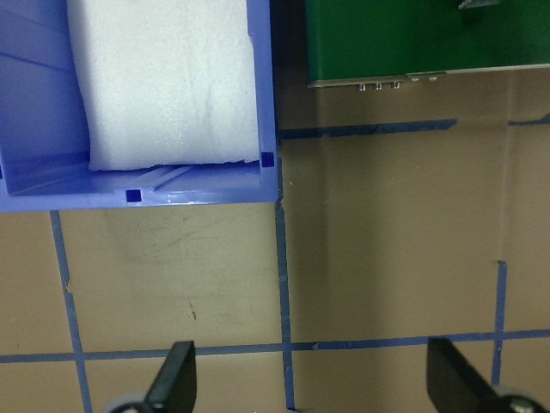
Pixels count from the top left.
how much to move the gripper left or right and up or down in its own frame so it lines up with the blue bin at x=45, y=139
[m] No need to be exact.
It's 0.20 m left and 0.09 m up in the gripper's frame.

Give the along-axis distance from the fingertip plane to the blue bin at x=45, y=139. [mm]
That'd be 174 mm.

